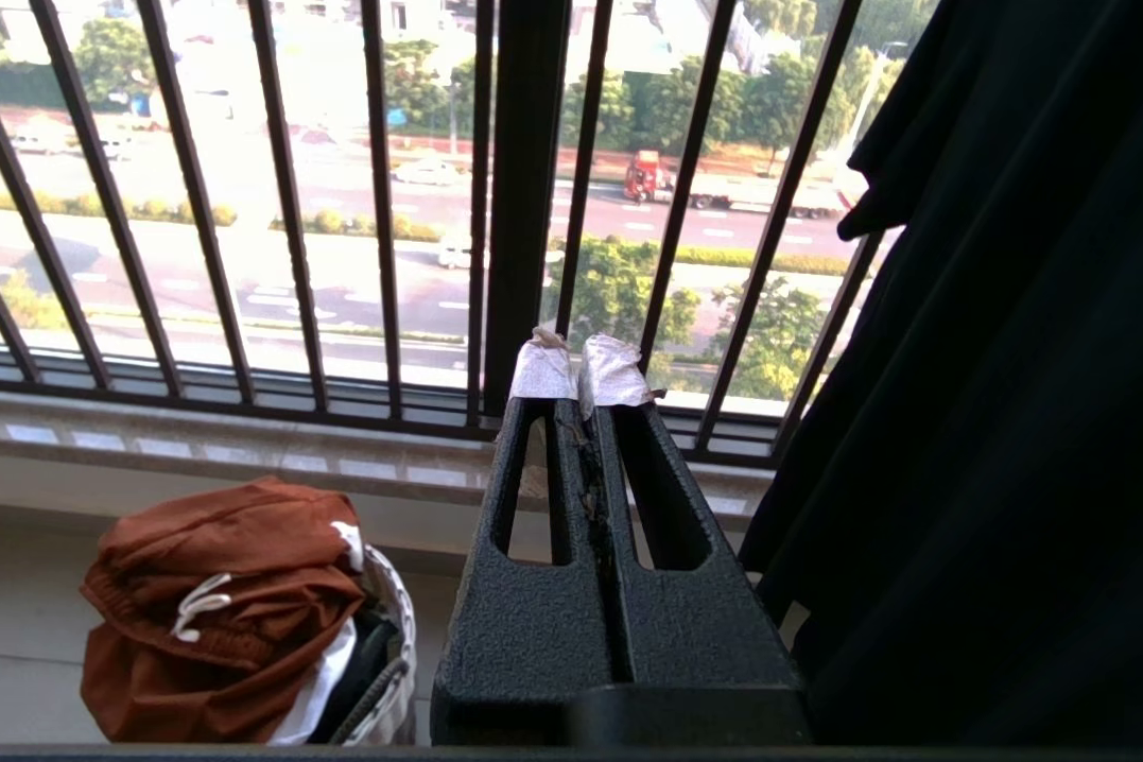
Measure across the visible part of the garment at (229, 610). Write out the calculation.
True span: about 27.1 cm
Edge pixels: (98, 610), (357, 610)
Span in the image = 357 - 98 = 259 px
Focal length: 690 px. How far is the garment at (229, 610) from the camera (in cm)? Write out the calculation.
Depth = focal length * true span / span in the image = 690 * 27.1 / 259 = 72.2 cm
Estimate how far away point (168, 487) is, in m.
1.235
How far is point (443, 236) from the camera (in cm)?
95.8
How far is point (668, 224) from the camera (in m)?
0.916
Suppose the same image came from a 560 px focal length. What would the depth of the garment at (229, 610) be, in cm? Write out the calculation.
Depth = focal length * true span / span in the image = 560 * 27.1 / 259 = 58.6 cm
